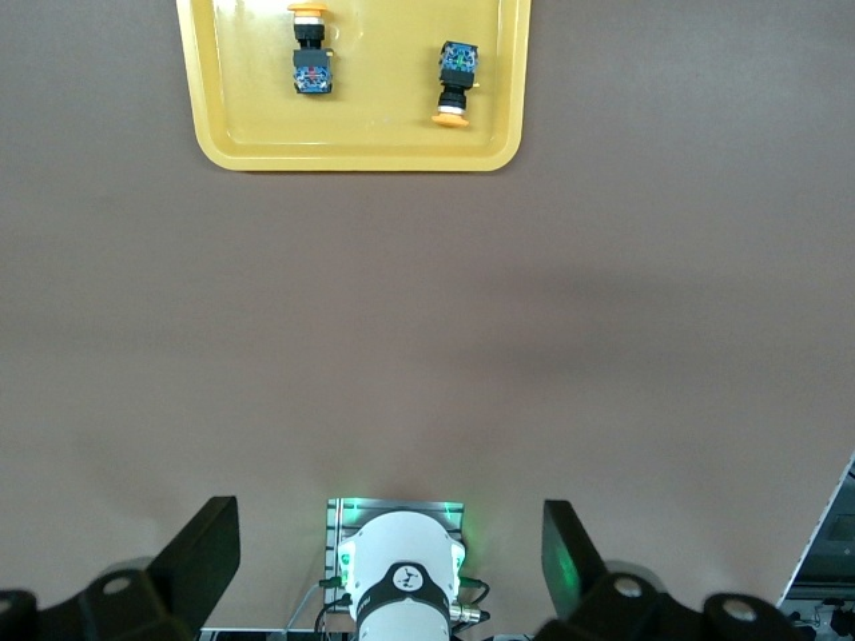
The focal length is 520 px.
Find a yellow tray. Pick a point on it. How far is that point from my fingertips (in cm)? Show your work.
Where the fingertips would meet: pixel (396, 510), depth ≈ 16.4 cm
Yellow tray: pixel (257, 126), depth ≈ 54.8 cm
Ahead = object depth - fingertip depth = 54.8 - 16.4 = 38.4 cm
Right of the fingertips ≈ -17.4 cm
Down from the fingertips ≈ -26.9 cm
Total distance = √(ahead² + right² + down²) = √(38.4² + (-17.4)² + (-26.9)²) = 50.0 cm
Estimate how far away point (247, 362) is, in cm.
65.1
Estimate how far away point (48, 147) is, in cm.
54.3
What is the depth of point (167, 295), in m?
0.612
